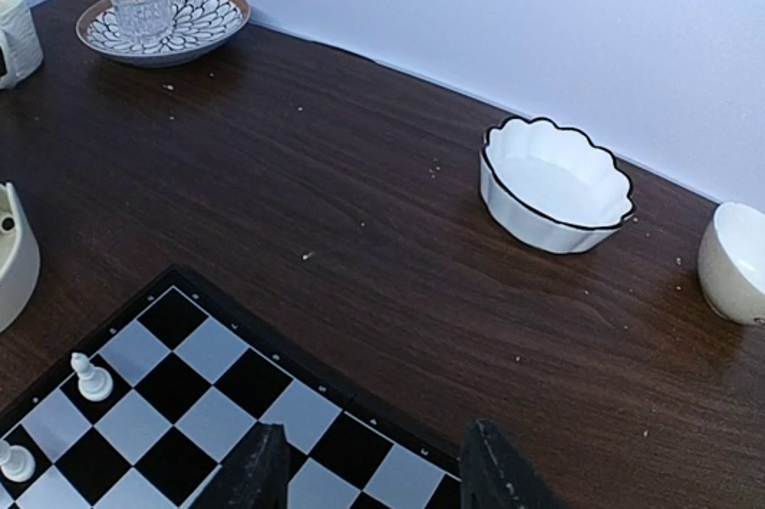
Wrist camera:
**How close are the fingertips to the board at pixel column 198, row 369, distance-wise? Report lengths in m.**
about 0.183 meters

**Need the left-right offset of the scalloped white bowl at pixel column 556, row 189 wrt the fingertips. Report lengths in m.**
right by 0.168 meters

**What is the remaining forward travel for the fingers to reach the scalloped white bowl at pixel column 556, row 189? Report lengths in m.**
about 0.320 meters

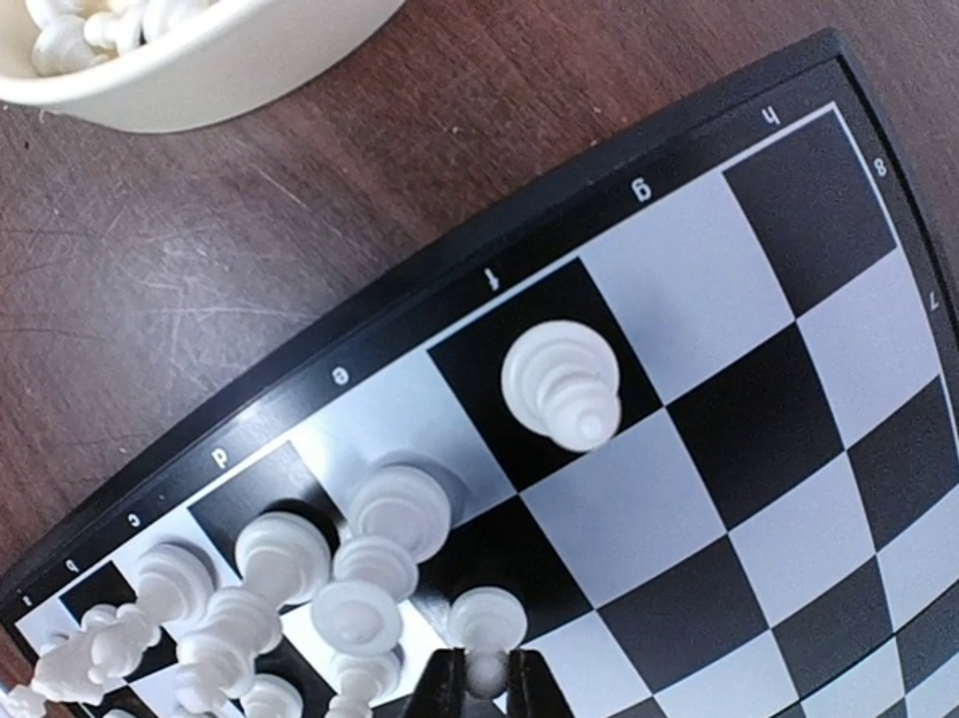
**How close are the fingertips to the white pawn at pixel column 554, row 359, distance-wise? Report lengths in m.**
about 0.060 meters

**Need the left-right offset of the board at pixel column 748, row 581 wrt the fingertips. Report lengths in m.**
right by 0.057 meters

**What is the remaining forward travel for the fingers to reach the board? Report lengths in m.**
about 0.015 meters

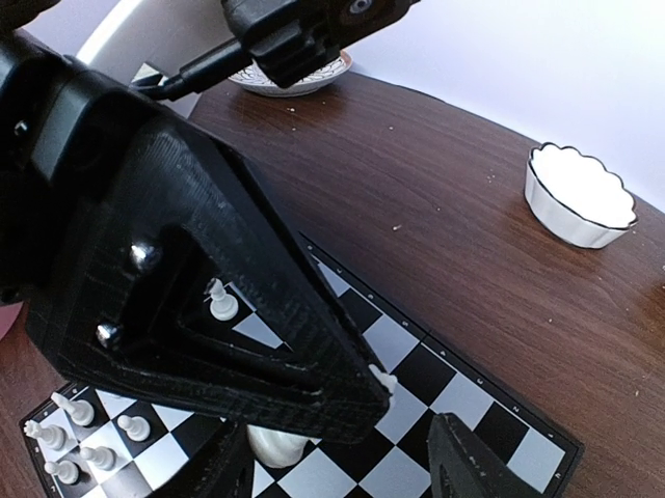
**How close are the fingertips to the small bowl at pixel column 580, row 201, distance-wise? Report lengths in m.**
about 0.388 meters

